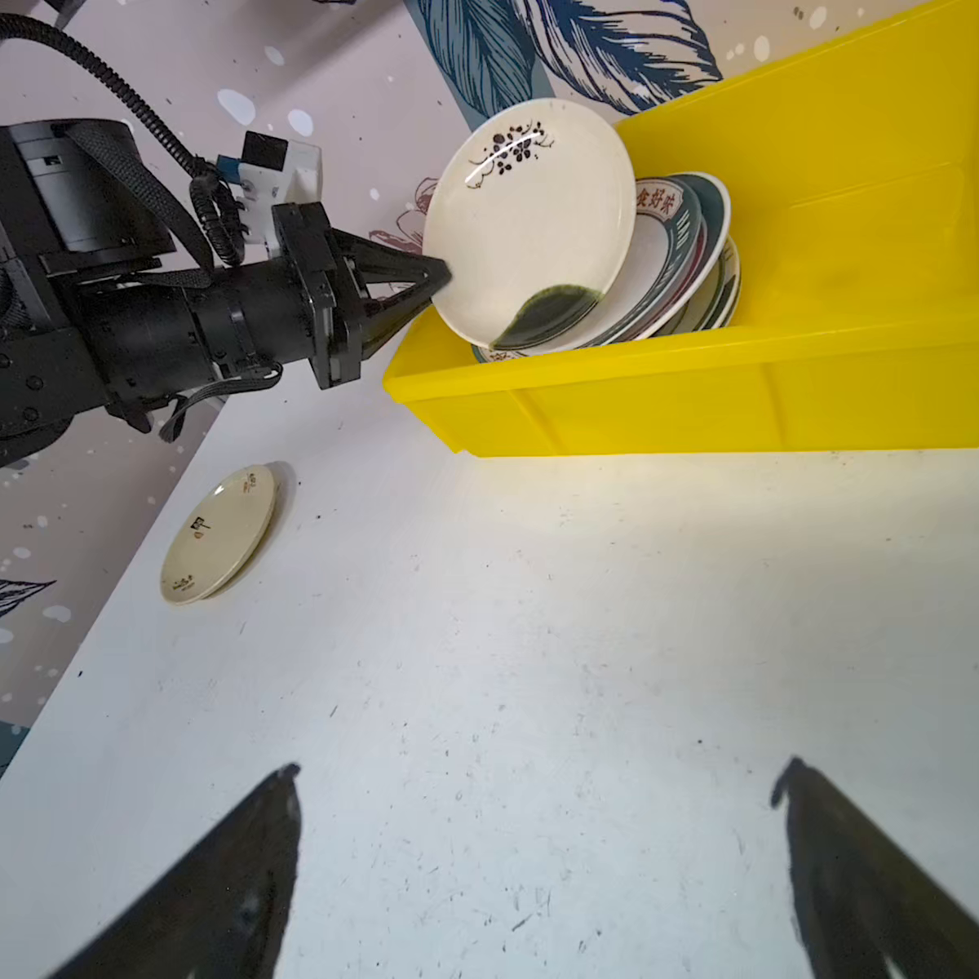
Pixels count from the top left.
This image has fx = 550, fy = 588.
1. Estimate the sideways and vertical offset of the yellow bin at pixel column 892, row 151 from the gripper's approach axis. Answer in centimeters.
Right 23.5 cm; up 11.0 cm
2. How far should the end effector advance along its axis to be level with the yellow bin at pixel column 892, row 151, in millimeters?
Approx. 367 mm
